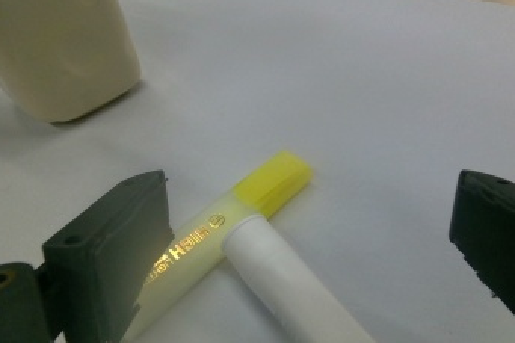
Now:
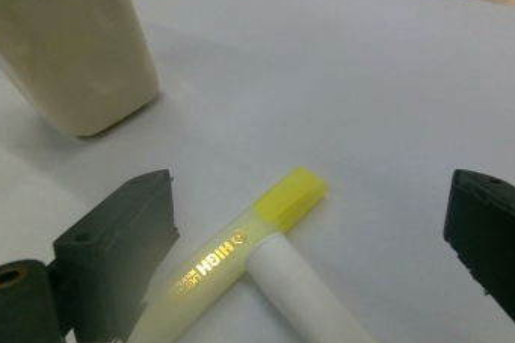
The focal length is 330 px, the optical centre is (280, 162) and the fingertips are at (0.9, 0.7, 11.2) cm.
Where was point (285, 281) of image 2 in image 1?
[264, 264]
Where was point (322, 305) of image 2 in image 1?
[306, 291]
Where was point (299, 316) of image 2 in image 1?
[280, 302]
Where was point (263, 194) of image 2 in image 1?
[244, 177]
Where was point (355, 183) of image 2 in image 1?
[344, 170]
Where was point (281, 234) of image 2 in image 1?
[261, 216]
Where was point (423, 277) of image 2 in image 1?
[420, 267]
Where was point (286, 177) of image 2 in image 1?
[269, 160]
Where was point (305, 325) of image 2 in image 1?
[287, 311]
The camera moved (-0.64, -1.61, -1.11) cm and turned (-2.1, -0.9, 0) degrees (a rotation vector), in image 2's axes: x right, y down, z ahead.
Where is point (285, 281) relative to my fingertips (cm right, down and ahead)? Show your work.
Match in image 1: (264, 264)
Lens distortion: small
Without the rotation = (264, 264) rotated by (2.1, 0.9, 0) degrees = (269, 251)
Shift in y = 251 - 281 = -30 px
Pixels from centre = 251 - 162 = 89 px
Depth = (focal length * move down - pixels from centre * move ahead) / shift = (330 * (-1.61) - 89 * (-1.11)) / (-30) = (-531.3 - (-98.79)) / (-30) = -432.51 / (-30) = 14.4 cm
Right of the camera = (x - centre x) * depth / focal length = (285 - 280) * 14.4 / 330 = 0.2 cm
Down from the camera = (y - centre y) * depth / focal length = (281 - 162) * 14.4 / 330 = 5.2 cm
From the fingertips = (right, down, depth) - fingertips = (0.2, 5.2, 14.4) - (0.9, 0.7, 11.2) = (-0.7, 4.5, 3.2) cm
If I closed now, would that point be between the fingertips? no
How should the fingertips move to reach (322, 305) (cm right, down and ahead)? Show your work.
Match in image 1: (306, 291)
Lens distortion: small
Without the rotation = (306, 291) rotated by (2.1, 0.9, 0) degrees = (311, 277)
Shift in y = 277 - 305 = -28 px
Pixels from centre = 277 - 162 = 115 px
Depth = (focal length * move down - pixels from centre * move ahead) / shift = (330 * (-1.61) - 115 * (-1.11)) / (-28) = (-531.3 - (-127.65)) / (-28) = -403.65 / (-28) = 14.4 cm
Right of the camera = (x - centre x) * depth / focal length = (322 - 280) * 14.4 / 330 = 1.8 cm
Down from the camera = (y - centre y) * depth / focal length = (305 - 162) * 14.4 / 330 = 6.2 cm
From the fingertips = (right, down, depth) - fingertips = (1.8, 6.2, 14.4) - (0.9, 0.7, 11.2) = (0.9, 5.5, 3.2) cm
If I closed now, would that point be between the fingertips? no
